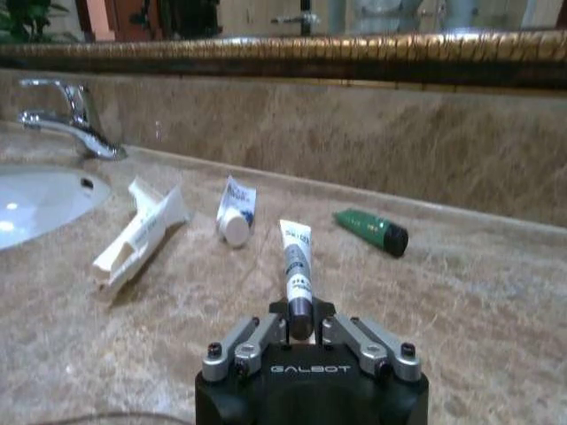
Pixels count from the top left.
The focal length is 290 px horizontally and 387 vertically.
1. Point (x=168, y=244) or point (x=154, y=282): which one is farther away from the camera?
Point (x=168, y=244)
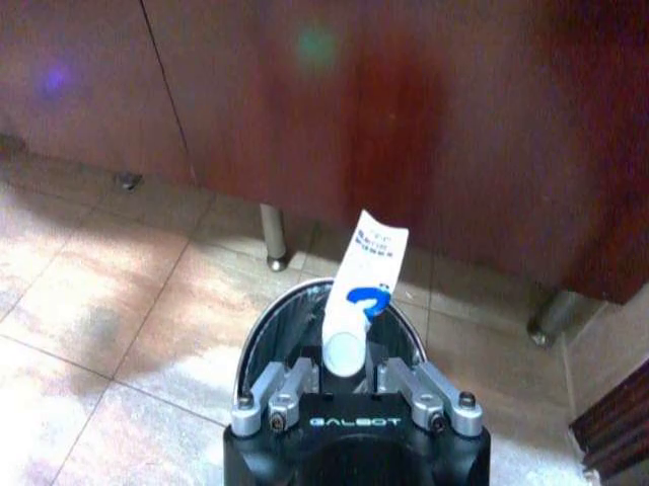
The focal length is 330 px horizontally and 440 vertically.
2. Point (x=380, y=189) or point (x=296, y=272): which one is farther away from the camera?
Point (x=296, y=272)
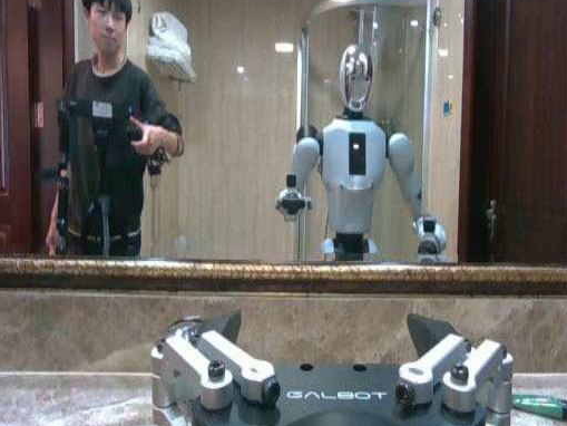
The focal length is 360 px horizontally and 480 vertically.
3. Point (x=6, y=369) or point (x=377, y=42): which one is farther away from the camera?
Point (x=377, y=42)
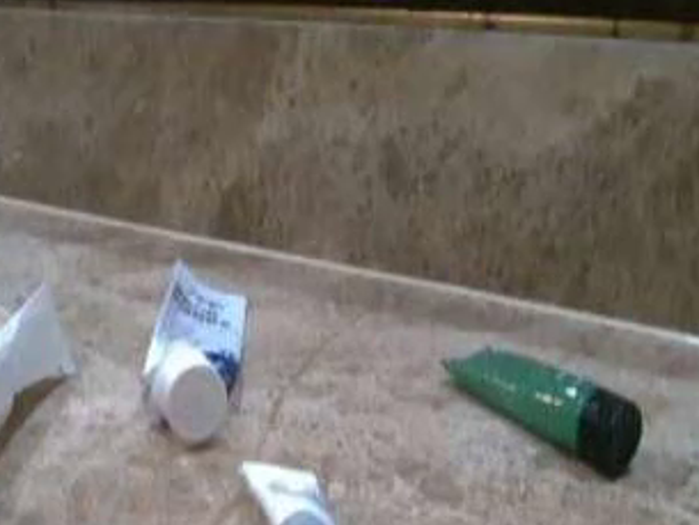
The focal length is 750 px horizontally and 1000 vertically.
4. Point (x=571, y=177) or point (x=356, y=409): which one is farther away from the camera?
Point (x=571, y=177)
